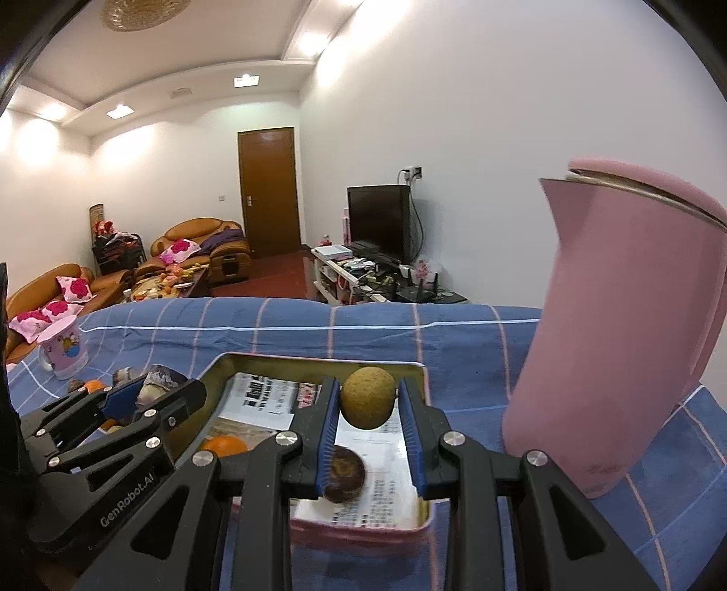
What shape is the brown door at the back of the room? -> The door is a tall rectangle.
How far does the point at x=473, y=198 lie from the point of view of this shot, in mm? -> 1142 millimetres
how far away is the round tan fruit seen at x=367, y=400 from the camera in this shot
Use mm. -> 108 millimetres
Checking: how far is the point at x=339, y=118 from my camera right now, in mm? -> 2276 millimetres
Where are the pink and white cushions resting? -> They are on the brown sofas and armchair.
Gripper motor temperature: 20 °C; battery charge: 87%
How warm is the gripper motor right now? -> The gripper motor is at 20 °C.
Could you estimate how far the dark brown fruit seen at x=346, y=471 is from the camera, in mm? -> 162 millimetres
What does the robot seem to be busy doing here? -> It seems to be moving a round brownish fruit into or out of a tray.
